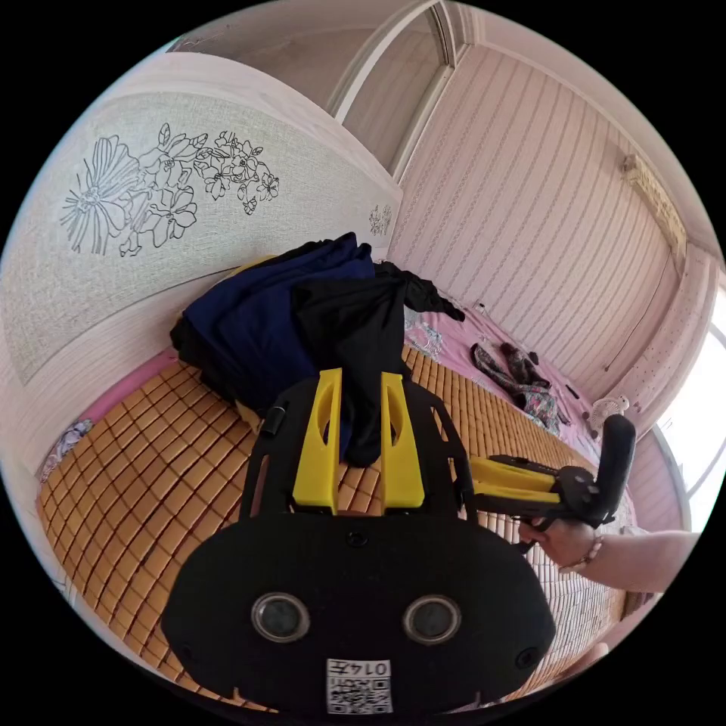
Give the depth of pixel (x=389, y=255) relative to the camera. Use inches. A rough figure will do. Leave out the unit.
58
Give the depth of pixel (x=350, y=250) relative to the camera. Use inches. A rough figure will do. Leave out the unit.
13
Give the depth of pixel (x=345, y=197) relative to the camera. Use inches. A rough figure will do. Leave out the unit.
23
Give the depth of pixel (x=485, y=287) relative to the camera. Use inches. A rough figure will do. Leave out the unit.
54
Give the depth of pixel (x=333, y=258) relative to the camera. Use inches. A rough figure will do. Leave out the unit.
12
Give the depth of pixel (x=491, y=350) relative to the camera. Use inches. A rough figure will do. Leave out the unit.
36
